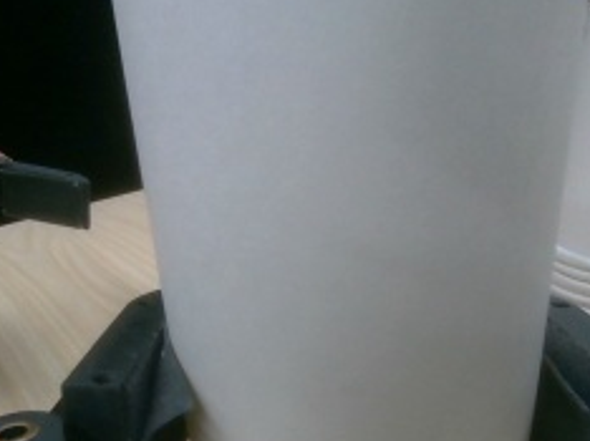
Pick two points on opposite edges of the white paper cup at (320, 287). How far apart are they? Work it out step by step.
Real size ≈ 4.5 cm
Edge pixels: (162, 287), (548, 287)
Apparent size = 548 - 162 = 386 px
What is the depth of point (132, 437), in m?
0.061
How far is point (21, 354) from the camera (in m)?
0.288
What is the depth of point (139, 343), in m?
0.070
